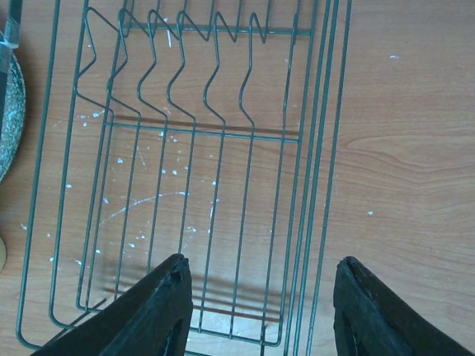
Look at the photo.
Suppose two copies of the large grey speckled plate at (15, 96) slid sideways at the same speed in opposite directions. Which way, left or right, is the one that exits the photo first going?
Left

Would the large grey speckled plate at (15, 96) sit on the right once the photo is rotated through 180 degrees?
Yes

